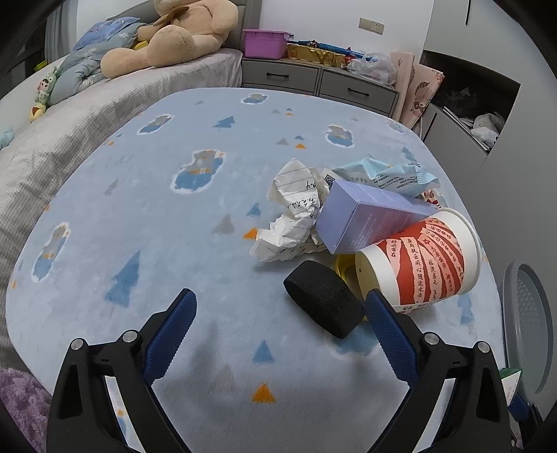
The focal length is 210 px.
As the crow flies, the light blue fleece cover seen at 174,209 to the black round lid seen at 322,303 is 17 cm.
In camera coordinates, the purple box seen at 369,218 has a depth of 13 cm.
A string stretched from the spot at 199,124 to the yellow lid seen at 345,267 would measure 32 cm.
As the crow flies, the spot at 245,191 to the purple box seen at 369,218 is 14 cm.
